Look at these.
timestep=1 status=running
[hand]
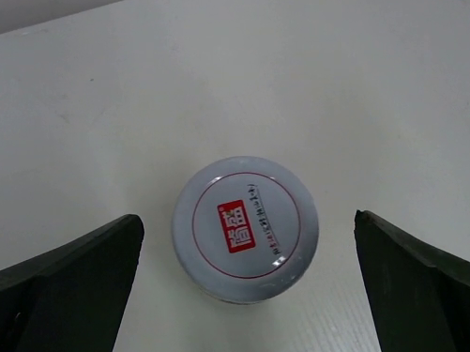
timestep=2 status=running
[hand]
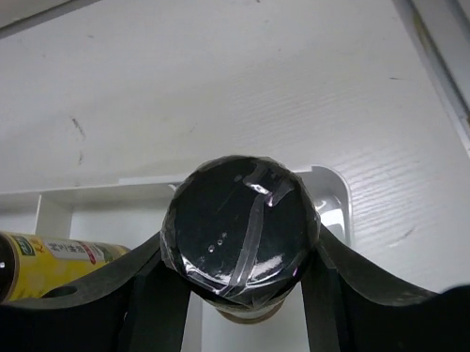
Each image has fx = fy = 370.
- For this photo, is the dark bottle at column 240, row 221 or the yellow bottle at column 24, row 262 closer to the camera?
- the dark bottle
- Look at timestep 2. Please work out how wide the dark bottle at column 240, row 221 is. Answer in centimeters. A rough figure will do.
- about 4 centimetres
